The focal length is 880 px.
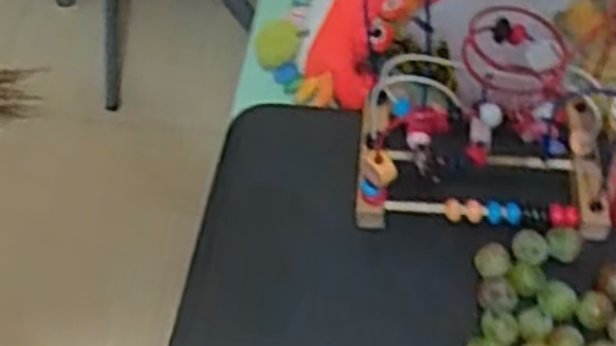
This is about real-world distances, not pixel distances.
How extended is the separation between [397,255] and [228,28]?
940mm

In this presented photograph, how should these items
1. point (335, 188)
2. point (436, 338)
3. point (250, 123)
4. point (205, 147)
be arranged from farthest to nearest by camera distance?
1. point (205, 147)
2. point (250, 123)
3. point (335, 188)
4. point (436, 338)

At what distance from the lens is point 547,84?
2.288 ft

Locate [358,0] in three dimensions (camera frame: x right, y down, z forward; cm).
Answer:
(5.5, -18.8, 94.8)

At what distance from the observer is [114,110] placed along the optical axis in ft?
5.318

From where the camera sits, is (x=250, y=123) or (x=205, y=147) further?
(x=205, y=147)

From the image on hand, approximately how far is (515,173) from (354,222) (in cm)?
16.9

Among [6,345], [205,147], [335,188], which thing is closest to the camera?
[335,188]

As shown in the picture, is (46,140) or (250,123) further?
(46,140)

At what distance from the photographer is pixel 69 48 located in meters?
1.698

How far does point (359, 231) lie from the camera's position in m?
0.805

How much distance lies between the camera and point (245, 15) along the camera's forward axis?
5.479 feet

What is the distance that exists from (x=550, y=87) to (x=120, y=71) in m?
1.088

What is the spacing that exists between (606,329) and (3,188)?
1.144 m

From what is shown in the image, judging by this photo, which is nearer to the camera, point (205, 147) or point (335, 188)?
point (335, 188)

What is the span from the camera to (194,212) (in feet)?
5.056

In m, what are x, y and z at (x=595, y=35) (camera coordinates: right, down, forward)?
(0.336, -0.162, 1.023)

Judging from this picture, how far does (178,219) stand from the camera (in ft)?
5.047

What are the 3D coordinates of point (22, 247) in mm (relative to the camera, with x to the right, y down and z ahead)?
(-494, 127, 1528)

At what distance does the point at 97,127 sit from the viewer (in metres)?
1.613

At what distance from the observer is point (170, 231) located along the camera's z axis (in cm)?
153.4

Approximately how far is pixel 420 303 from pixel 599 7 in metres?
0.438

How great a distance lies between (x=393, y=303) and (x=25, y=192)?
3.239 feet
